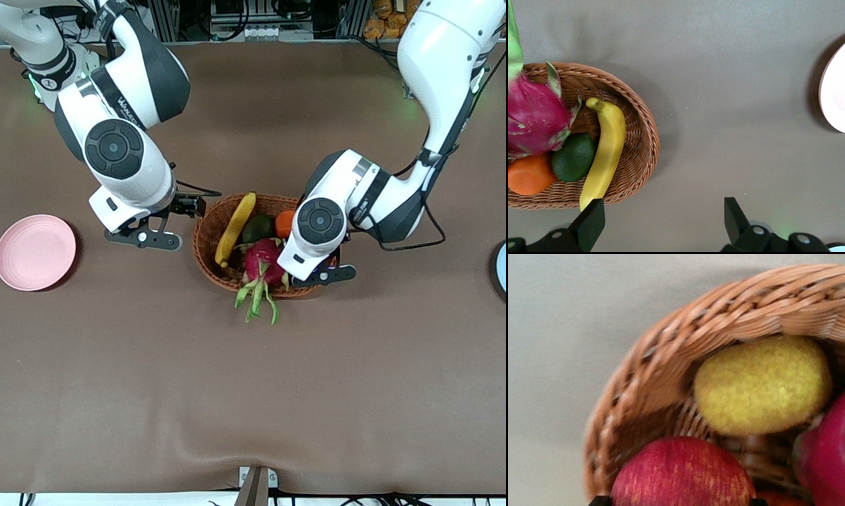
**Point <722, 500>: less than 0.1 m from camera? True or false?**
false

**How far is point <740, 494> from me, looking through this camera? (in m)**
0.140 m

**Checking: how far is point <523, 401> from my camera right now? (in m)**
0.260 m

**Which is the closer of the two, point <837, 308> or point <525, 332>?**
point <837, 308>

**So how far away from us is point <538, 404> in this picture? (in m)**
0.258 m

